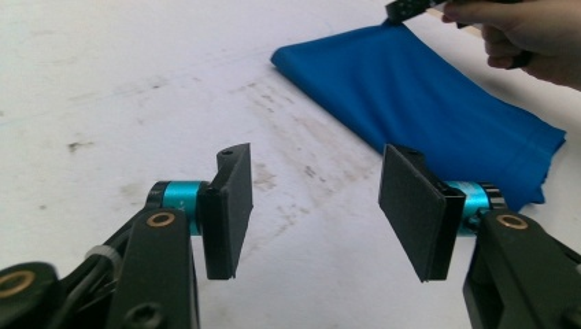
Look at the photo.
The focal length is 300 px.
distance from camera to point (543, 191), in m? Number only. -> 0.220
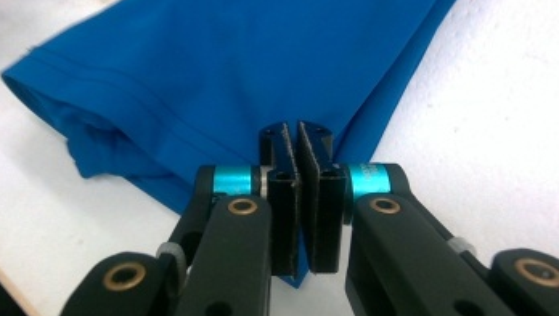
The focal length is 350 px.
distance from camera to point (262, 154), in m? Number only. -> 0.103
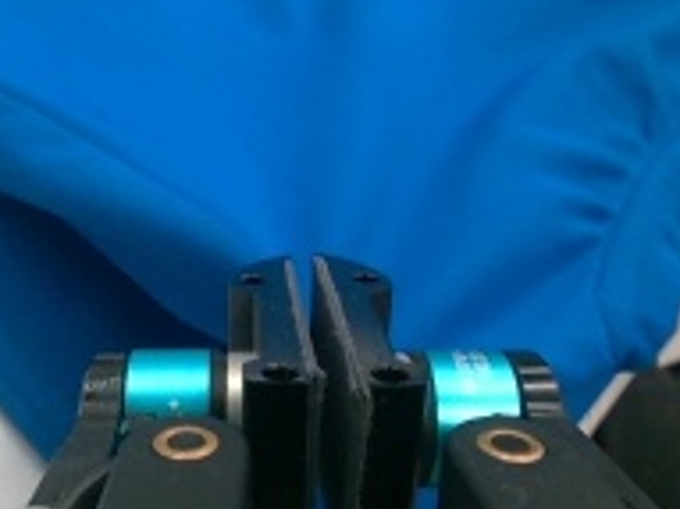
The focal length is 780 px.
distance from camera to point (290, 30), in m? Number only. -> 0.203
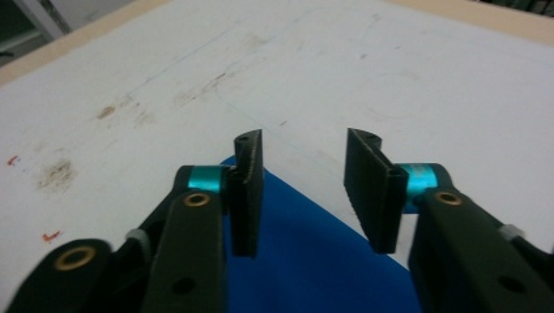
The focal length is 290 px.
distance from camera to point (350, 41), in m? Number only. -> 0.267
